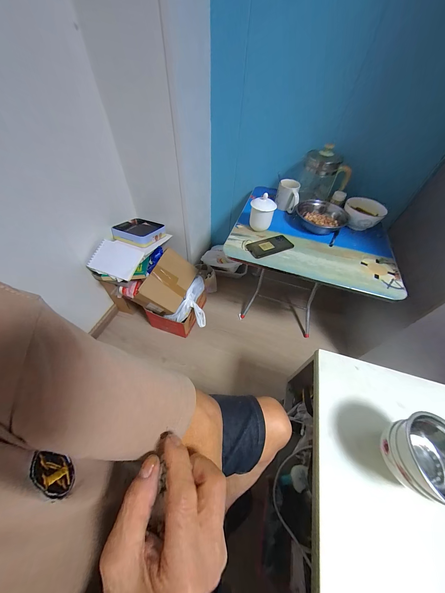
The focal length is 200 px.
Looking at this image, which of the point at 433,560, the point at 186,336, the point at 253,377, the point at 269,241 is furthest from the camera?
the point at 186,336

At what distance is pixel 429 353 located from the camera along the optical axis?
0.751 meters

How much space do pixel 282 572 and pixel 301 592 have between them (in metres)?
0.056

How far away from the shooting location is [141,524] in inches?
5.78

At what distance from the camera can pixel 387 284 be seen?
0.613 m

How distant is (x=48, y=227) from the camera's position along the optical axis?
0.637 meters

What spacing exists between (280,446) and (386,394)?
283 mm

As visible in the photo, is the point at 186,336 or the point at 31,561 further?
the point at 186,336

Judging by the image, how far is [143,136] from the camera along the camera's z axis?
0.601 m

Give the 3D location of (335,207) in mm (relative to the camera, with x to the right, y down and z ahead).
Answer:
(444, -350, 773)

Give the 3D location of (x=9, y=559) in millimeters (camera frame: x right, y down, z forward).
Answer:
(-151, 186, 140)

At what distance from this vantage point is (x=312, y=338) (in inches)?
39.65

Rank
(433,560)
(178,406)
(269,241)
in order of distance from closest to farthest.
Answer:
(178,406)
(433,560)
(269,241)

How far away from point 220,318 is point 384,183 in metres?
0.956

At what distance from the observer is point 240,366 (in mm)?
937

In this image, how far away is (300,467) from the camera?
583mm

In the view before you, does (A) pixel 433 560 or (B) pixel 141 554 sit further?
(A) pixel 433 560

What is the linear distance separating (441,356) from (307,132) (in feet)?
3.110

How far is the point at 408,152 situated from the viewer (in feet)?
2.400

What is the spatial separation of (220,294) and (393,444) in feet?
2.974

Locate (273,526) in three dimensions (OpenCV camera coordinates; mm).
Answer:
(133, 603, 516)

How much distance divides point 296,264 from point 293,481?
640 mm

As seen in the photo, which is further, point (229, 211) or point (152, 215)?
point (229, 211)
